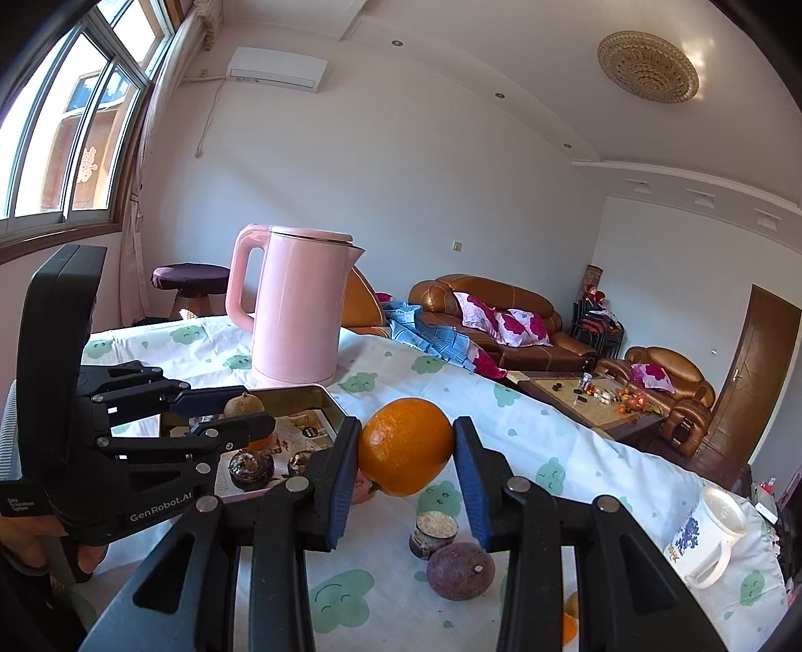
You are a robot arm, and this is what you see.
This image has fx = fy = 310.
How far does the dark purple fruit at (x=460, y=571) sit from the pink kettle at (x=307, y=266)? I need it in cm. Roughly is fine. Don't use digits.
Thirty-seven centimetres.

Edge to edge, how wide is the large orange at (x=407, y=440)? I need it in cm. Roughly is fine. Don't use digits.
Three centimetres.

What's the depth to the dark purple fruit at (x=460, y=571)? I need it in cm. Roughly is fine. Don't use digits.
Seventeen centimetres.

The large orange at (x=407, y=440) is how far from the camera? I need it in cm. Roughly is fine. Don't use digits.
Ten centimetres.

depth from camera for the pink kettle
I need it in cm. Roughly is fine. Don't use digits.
Thirty-eight centimetres.

